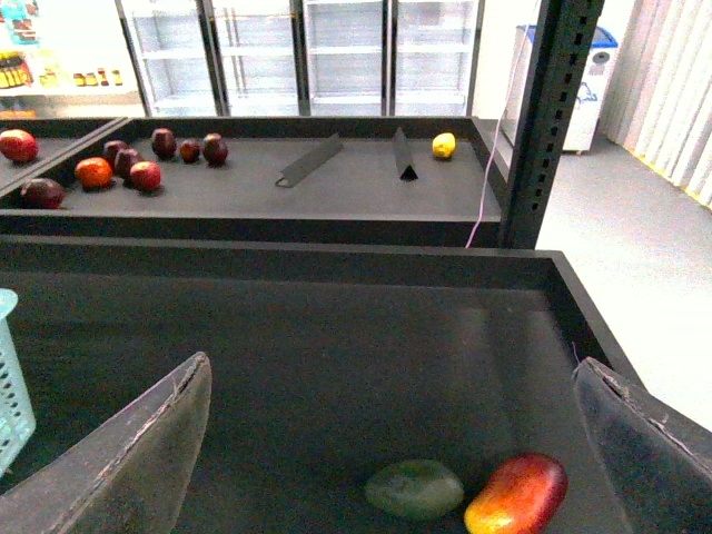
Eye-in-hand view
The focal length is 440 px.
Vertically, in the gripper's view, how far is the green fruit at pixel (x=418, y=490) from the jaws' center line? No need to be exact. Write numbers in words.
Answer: Down by thirty-five centimetres
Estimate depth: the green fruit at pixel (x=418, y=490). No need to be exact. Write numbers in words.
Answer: Forty-six centimetres
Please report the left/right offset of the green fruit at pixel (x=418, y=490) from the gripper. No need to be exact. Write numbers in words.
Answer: Right by six centimetres
